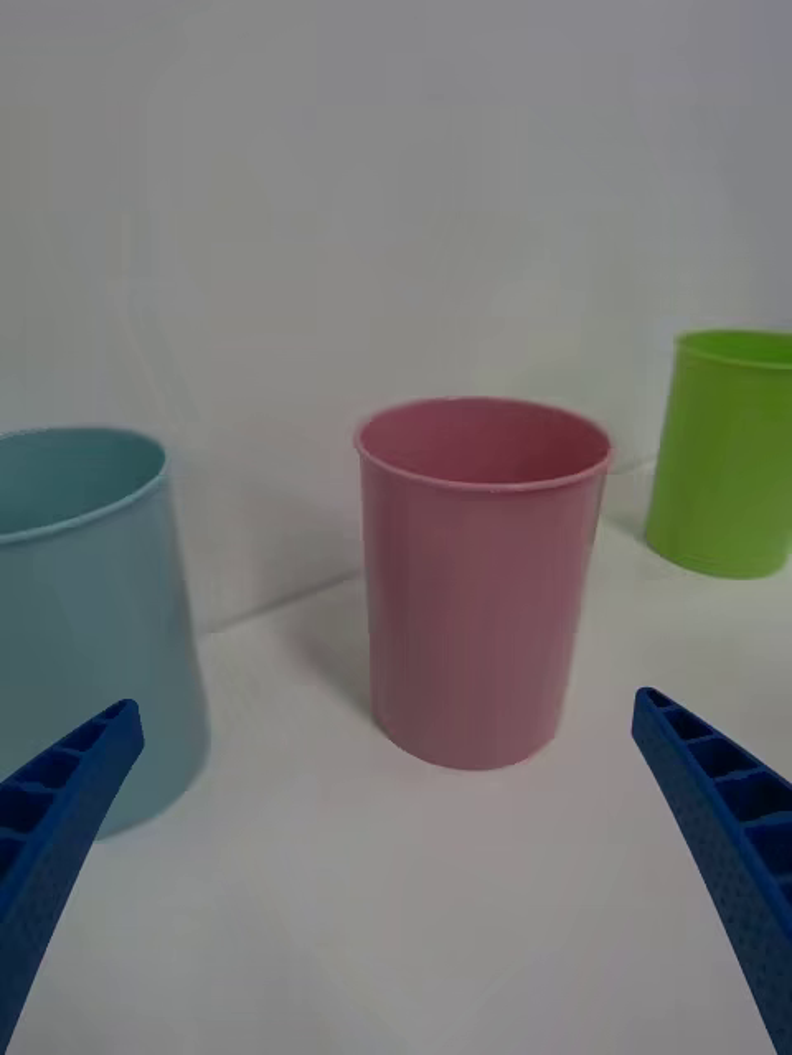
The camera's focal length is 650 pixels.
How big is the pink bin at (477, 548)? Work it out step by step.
True size ≈ 26.6 cm
Opposite edges: (482, 398), (482, 767)
Size in the image = 767 - 398 = 369 px
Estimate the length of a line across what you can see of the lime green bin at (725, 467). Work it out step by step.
True size ≈ 26.3 cm
Opposite edges: (718, 332), (718, 574)
Size in the image = 574 - 332 = 242 px
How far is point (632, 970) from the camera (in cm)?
33.1
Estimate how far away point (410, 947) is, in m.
0.348
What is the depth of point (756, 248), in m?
0.835
